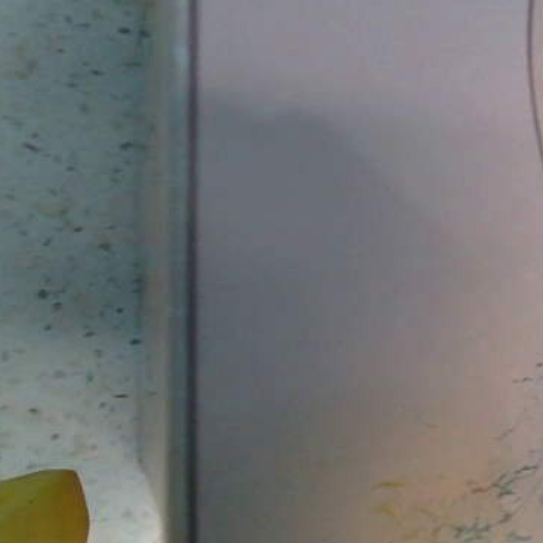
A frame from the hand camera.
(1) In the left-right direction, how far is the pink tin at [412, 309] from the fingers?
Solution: Relative to the jaws, the side-to-side position of the pink tin at [412, 309] is 1.3 cm right.
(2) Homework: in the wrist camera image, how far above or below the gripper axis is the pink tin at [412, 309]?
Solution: In the gripper's frame, the pink tin at [412, 309]'s up/down displacement from the approach line is 2.8 cm up.
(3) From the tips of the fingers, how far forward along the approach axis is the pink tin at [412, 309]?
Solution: Projected onto the approach axis, the distance from the fingertips to the pink tin at [412, 309] comes to 1.5 cm.
